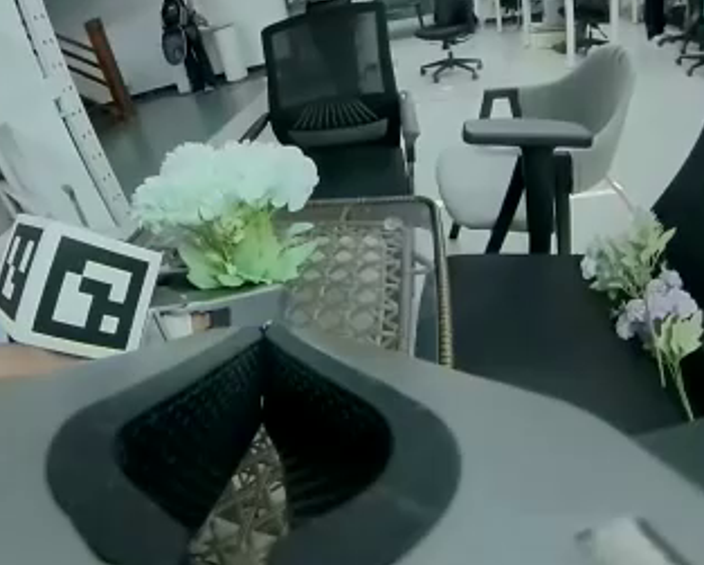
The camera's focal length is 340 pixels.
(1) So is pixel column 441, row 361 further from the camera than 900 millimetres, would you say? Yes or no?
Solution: No
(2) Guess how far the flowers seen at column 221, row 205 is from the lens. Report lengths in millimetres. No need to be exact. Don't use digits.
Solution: Two hundred twenty-one millimetres
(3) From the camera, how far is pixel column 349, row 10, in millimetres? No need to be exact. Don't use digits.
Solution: Nine hundred forty-one millimetres
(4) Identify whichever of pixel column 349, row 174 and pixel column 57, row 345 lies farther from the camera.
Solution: Pixel column 349, row 174
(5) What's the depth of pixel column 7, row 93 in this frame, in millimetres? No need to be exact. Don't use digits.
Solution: Six hundred sixteen millimetres
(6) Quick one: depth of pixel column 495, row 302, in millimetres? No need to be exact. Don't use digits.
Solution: Six hundred sixty-three millimetres
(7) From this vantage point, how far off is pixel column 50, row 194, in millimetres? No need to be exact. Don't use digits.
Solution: Eight hundred fifty-six millimetres
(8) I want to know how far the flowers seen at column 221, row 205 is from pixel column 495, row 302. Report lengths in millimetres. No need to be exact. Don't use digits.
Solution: Five hundred seventy-seven millimetres
